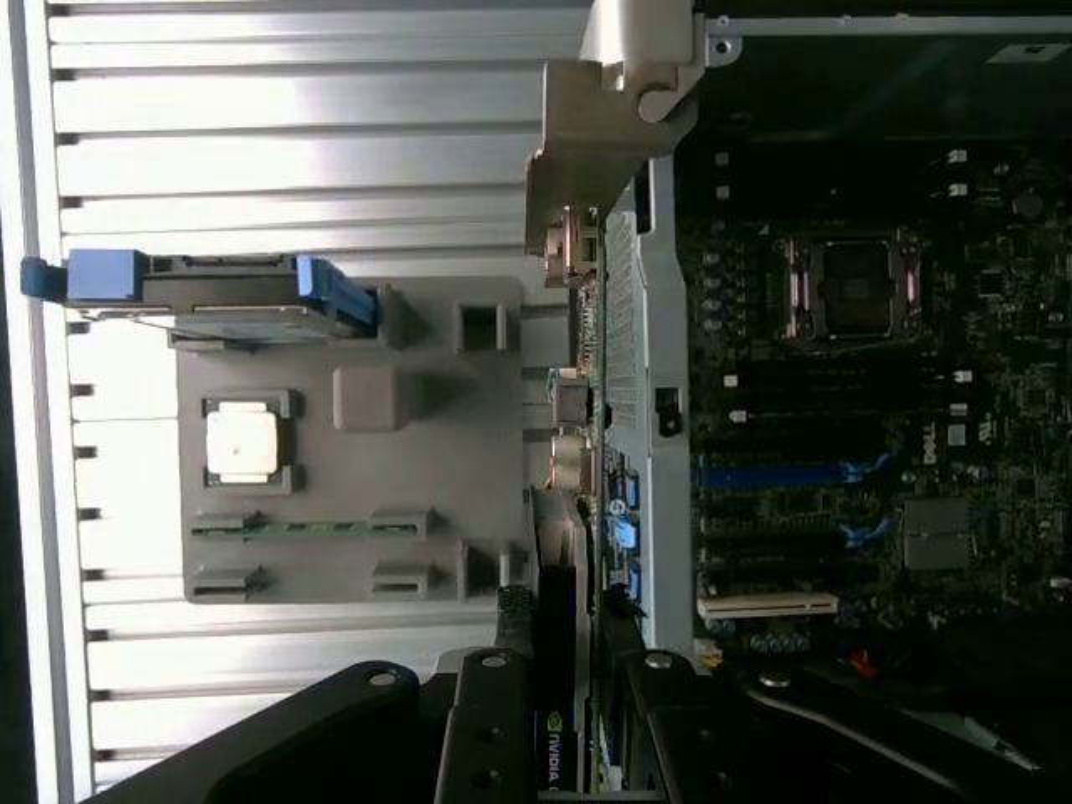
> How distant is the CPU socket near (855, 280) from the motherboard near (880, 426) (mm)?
Somewhere around 94 millimeters.
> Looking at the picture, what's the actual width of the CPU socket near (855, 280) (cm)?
Close to 8.4 centimeters.
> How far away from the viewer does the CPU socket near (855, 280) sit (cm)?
Close to 41.3 centimeters.
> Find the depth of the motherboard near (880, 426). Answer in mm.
Approximately 418 millimeters.
